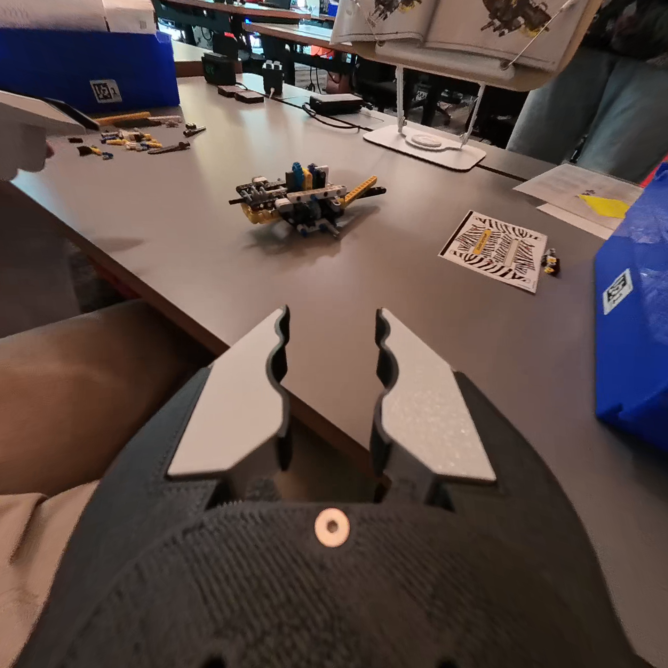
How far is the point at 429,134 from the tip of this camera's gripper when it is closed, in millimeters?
676

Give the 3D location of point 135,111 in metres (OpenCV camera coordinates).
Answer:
(-0.377, -0.423, 0.533)

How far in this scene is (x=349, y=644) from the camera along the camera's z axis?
0.038 meters

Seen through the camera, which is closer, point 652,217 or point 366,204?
point 652,217

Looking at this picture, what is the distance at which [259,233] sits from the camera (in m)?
0.310

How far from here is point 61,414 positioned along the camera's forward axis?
0.771 ft

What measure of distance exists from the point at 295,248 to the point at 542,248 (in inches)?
12.17

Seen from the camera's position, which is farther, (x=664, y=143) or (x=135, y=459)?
(x=664, y=143)

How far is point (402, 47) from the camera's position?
430 mm

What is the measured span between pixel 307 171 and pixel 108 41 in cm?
48.4

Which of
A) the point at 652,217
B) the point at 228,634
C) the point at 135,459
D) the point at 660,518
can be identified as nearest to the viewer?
the point at 228,634

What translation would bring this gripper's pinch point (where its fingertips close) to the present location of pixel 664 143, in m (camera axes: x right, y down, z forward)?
(0.701, -0.390, 0.441)

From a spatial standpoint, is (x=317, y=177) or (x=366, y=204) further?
(x=366, y=204)

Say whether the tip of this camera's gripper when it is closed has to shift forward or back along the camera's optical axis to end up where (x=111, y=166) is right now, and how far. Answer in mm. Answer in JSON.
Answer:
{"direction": "forward", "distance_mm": 222}

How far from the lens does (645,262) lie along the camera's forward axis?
231 mm

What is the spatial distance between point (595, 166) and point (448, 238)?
64.9 cm

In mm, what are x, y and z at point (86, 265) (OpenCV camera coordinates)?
(-887, -246, 1003)

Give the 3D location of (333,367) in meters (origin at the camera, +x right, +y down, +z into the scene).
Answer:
(0.000, 0.025, 0.206)

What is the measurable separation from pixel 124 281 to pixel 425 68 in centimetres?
53.0

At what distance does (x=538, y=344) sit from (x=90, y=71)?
2.488ft

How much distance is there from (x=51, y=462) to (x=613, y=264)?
0.544m

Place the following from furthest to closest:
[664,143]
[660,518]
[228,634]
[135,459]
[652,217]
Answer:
[664,143]
[652,217]
[660,518]
[135,459]
[228,634]

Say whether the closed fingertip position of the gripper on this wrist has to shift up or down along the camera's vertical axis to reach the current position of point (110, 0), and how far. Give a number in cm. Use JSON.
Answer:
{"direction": "up", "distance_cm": 50.5}

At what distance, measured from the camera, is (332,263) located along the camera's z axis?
0.948 ft

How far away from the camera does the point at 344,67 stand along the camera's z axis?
169.6cm

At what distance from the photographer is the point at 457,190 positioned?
44.9 centimetres

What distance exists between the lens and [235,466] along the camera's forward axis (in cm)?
6.4
